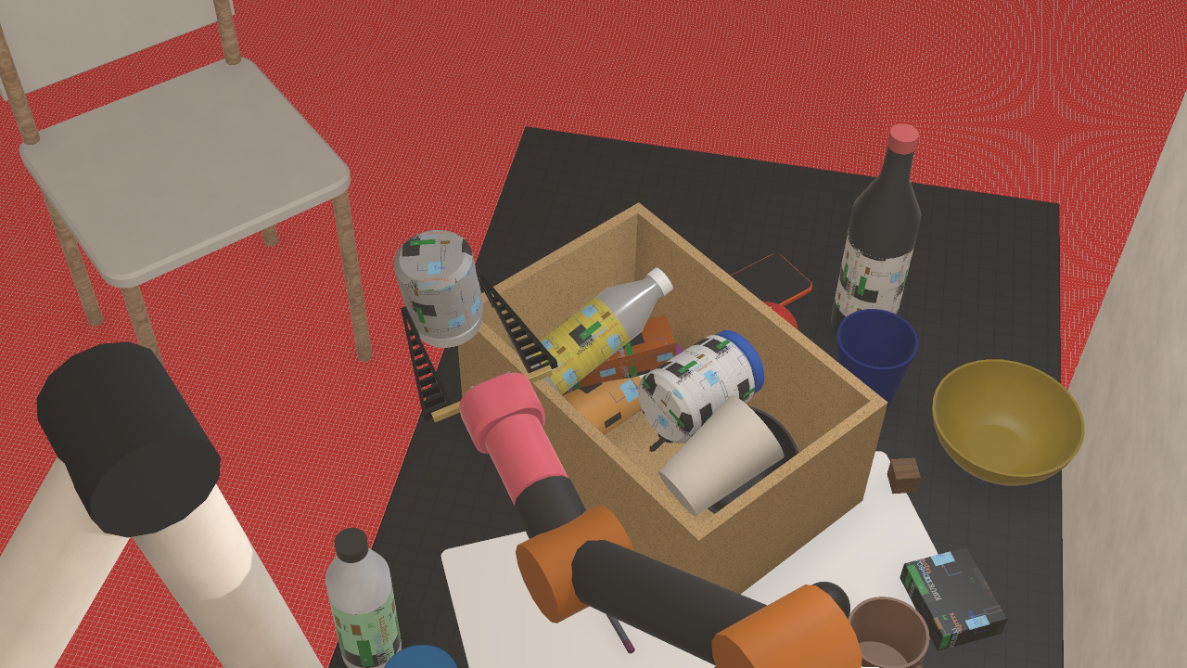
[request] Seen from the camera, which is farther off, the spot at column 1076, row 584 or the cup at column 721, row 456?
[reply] Probably the spot at column 1076, row 584.
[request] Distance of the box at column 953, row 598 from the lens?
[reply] Looks like 1.49 metres.
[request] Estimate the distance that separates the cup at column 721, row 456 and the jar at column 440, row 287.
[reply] About 0.33 metres.
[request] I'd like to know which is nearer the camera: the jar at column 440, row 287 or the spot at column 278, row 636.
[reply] It looks like the spot at column 278, row 636 is nearer.
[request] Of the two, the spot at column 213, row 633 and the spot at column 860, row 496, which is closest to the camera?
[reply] It's the spot at column 213, row 633.
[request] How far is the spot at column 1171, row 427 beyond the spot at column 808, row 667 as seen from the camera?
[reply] 0.64 metres more distance.
